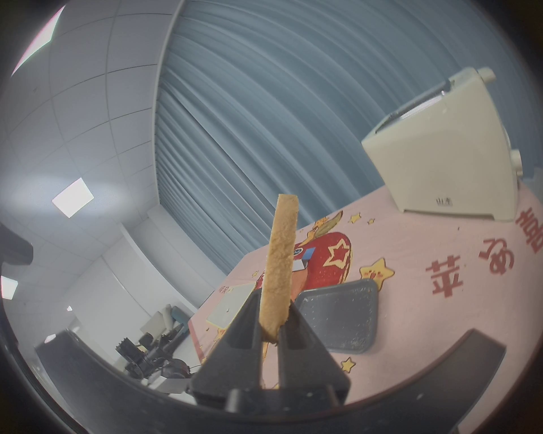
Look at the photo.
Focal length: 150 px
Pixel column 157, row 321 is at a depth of 7 ft.
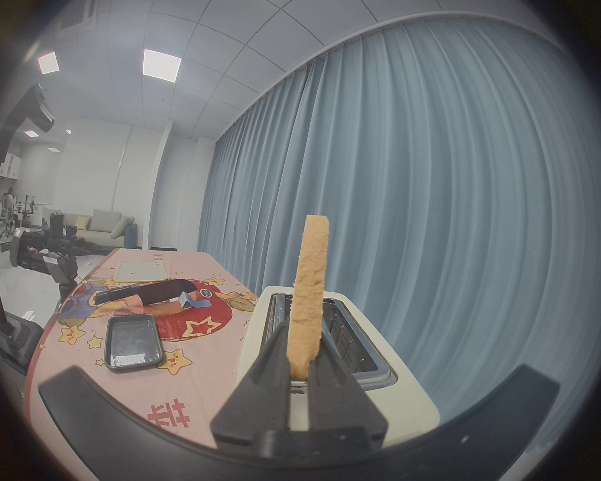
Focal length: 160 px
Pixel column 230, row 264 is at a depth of 6 ft.
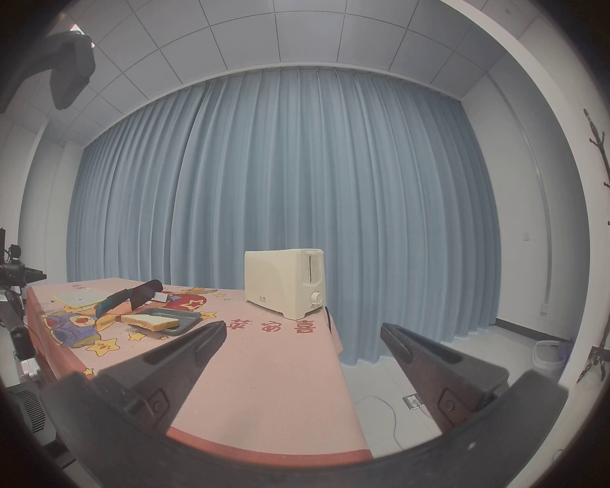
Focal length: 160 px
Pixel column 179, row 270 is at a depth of 4 ft.
